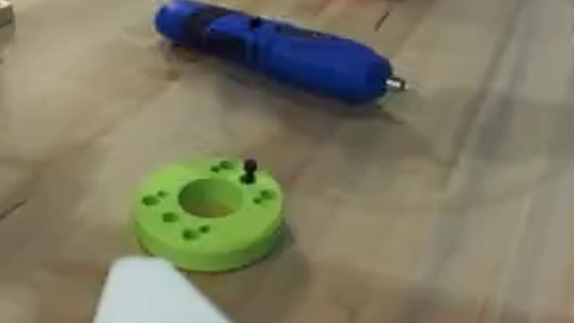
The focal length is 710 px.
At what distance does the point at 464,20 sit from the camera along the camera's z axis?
2.304 feet

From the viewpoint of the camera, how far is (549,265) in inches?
16.53

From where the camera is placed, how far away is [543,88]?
1.970 feet

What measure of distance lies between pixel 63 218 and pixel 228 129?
141 mm

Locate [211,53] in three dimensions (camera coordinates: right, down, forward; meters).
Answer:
(-0.063, -0.089, 0.588)

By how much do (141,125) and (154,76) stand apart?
7.0cm

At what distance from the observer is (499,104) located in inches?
22.55

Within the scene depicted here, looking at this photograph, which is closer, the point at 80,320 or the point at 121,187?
the point at 80,320

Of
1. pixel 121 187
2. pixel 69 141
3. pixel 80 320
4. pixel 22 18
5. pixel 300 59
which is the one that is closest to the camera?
pixel 80 320

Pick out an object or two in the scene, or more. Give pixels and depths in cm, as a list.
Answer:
- screw (248, 172): 43.1 cm

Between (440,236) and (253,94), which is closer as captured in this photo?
(440,236)

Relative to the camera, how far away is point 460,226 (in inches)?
17.41

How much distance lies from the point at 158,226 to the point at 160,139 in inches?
4.60

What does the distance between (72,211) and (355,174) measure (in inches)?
7.24

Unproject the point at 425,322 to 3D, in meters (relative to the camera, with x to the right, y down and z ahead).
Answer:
(0.074, 0.086, 0.376)

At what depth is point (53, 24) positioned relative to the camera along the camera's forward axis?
0.631 metres

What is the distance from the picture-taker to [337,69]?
53.0 centimetres

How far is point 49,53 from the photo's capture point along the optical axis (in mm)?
587
